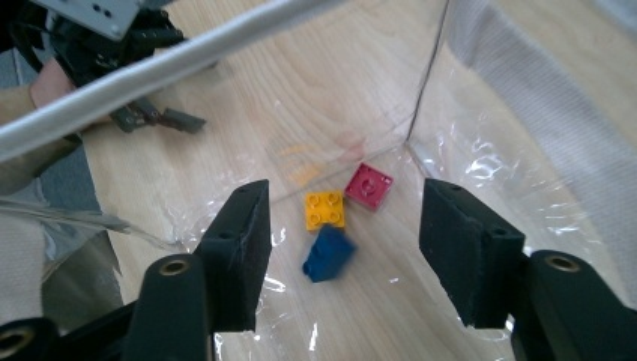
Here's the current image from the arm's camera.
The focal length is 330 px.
**Question:** Would the yellow brick at (326, 208) go between two walls 20 mm apart?
**Answer:** no

**Question:** How much jaw opening does the red brick at (368, 184) require?
**Answer:** Close to 31 mm.

**Question:** What's the range from the camera to the blue brick at (328, 253)?
**Answer:** Approximately 256 mm.

